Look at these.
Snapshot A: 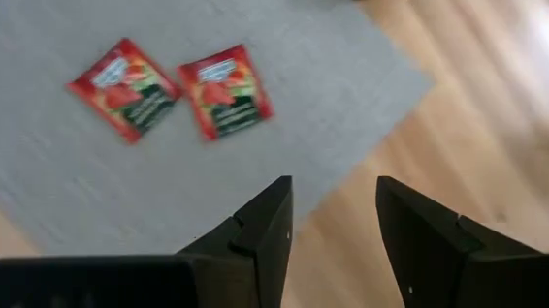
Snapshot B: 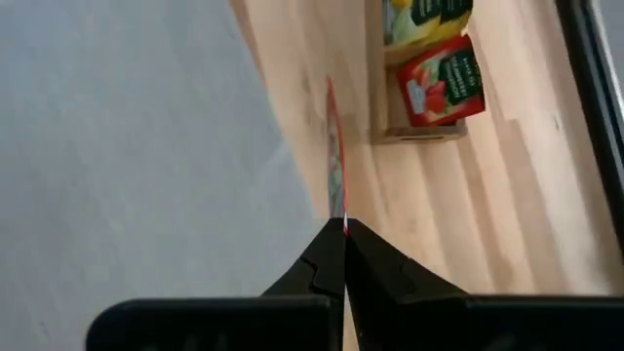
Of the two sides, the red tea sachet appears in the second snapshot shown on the right.
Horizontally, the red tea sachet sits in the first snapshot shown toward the left.
